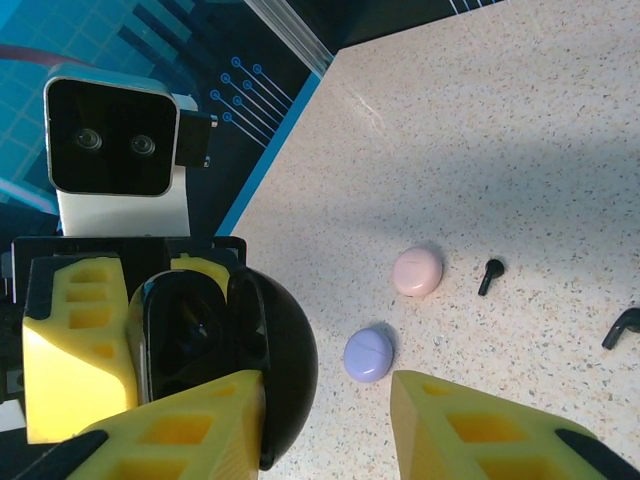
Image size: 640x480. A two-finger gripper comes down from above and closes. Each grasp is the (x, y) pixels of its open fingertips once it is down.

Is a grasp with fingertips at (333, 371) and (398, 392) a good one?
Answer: No

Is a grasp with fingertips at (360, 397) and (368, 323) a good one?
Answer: Yes

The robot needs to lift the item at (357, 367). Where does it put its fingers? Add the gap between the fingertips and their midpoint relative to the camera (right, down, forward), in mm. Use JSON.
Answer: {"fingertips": [[357, 394], [387, 322]], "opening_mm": 71, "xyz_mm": [48, 106, 364]}

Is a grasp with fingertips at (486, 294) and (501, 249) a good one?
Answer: No

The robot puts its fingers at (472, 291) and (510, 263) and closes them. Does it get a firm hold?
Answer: No

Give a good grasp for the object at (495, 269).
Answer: [[471, 270], [512, 285]]

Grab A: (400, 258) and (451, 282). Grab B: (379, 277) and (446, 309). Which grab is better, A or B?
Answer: A

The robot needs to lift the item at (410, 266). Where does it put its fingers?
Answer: [[396, 303], [444, 247]]

